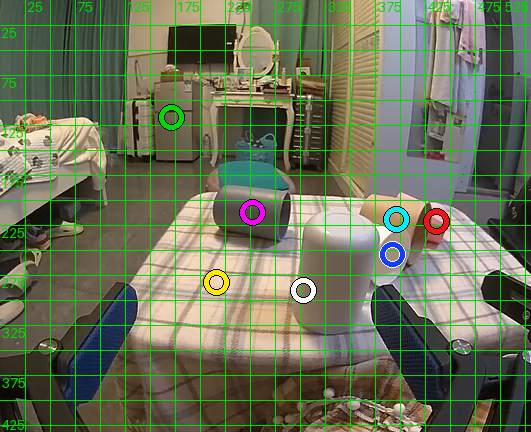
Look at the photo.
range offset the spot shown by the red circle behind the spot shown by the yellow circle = 7.2 centimeters.
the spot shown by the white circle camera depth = 25.6 centimeters.
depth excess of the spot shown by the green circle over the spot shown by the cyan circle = 220.3 centimeters.
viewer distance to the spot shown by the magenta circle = 39.2 centimeters.
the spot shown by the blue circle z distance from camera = 31.8 centimeters.
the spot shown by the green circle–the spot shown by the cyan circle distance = 262.1 centimeters.
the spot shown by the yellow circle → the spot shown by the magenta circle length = 11.4 centimeters.
